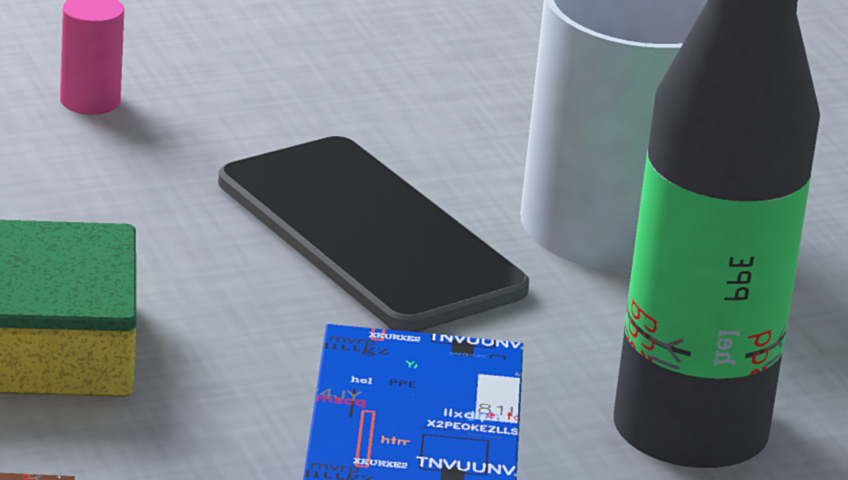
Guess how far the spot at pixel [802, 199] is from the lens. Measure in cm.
122
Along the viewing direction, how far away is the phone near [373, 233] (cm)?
137
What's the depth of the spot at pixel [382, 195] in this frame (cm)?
140
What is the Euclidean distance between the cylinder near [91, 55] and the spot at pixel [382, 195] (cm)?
15
